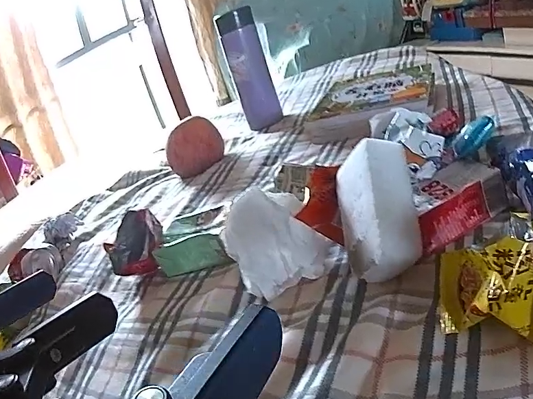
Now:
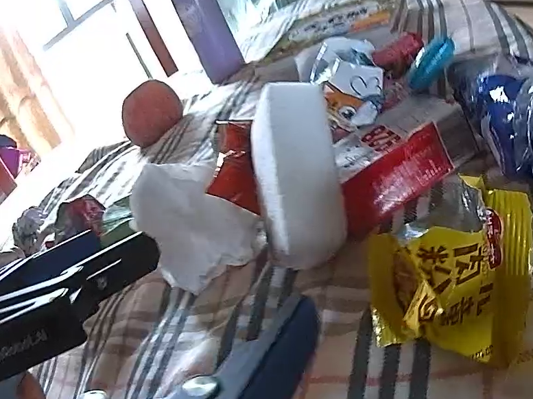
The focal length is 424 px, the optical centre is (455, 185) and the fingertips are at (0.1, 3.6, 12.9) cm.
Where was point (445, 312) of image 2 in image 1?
[508, 292]
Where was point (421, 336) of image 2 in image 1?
[478, 322]
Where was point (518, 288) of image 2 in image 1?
out of view
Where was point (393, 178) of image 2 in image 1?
[448, 220]
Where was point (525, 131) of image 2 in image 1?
out of view
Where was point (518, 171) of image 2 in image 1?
out of view
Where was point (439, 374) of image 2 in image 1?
[487, 351]
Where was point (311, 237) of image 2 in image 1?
[395, 255]
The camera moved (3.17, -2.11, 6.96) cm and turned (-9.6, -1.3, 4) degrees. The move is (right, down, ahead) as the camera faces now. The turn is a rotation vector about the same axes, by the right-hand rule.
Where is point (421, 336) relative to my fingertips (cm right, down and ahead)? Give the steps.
Same point in image 1: (478, 322)
Lens distortion: small
With the camera's turn undone = (478, 322) rotated by (9.6, 1.3, -4) degrees = (493, 245)
Disparity in y = 245 - 336 = -91 px
Pixels from centre = 245 - 185 = 60 px
Depth = (focal length × move down - pixels from centre × move ahead) / disparity = (424 × (-2.11) - 60 × 6.96) / (-91) = (-894.64 - 417.6) / (-91) = -1312.24 / (-91) = 14.4 cm
Right of the camera ≈ -1.2 cm
Down from the camera ≈ 5.4 cm
Offset = (right, down, depth) - fingertips = (-1.2, 5.4, 14.4) - (0.1, 3.6, 12.9) = (-1.3, 1.8, 1.5) cm
Between the fingers? no
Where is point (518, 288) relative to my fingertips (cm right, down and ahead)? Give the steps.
Same point in image 1: out of view, so can't triangulate
Depth ≈ 14.6 cm
Right of the camera = (x - centre x) × depth / focal length = (518 - 455) × 14.6 / 424 = 2.2 cm
Down from the camera = (y - centre y) × depth / focal length = (288 - 185) × 14.6 / 424 = 3.5 cm
Offset = (right, down, depth) - fingertips = (2.2, 3.5, 14.6) - (0.1, 3.6, 12.9) = (2.1, -0.1, 1.7) cm
Between the fingers? no
